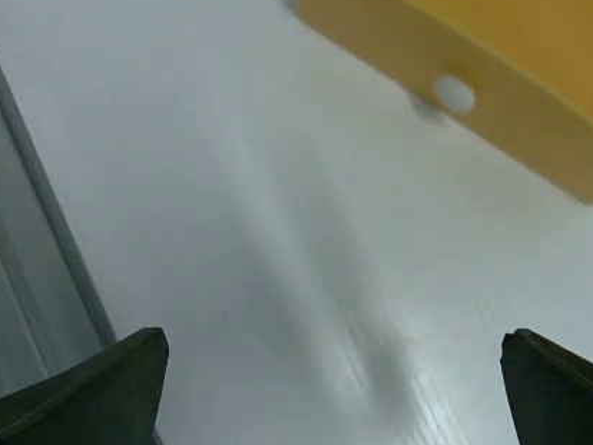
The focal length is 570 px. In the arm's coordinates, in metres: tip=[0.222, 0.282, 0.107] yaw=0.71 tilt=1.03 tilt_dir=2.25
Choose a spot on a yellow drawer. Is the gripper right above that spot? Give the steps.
Yellow drawer: at (580, 27)
Where the gripper would land: (326, 350)
Offset right in the image ≈ 0.137 m
Offset up in the image ≈ 0.168 m
Image right, in the arm's axes = (cos(yaw), sin(yaw)) = (cos(0.71), sin(0.71)) = (0.758, 0.652)
Image up, in the arm's axes = (-sin(yaw), cos(yaw)) = (-0.652, 0.758)
Move = offset right * image right + offset up * image up = 0.137 * (0.758, 0.652) + 0.168 * (-0.652, 0.758) = (-0.006, 0.217) m
Target = tip + move = (0.222, 0.282) + (-0.006, 0.217) = (0.216, 0.499) m
Length of the move = sqrt((-0.006)^2 + 0.217^2) = 0.217 m
Lined up (within 0.02 m)? 0.217 >= 0.02, so no
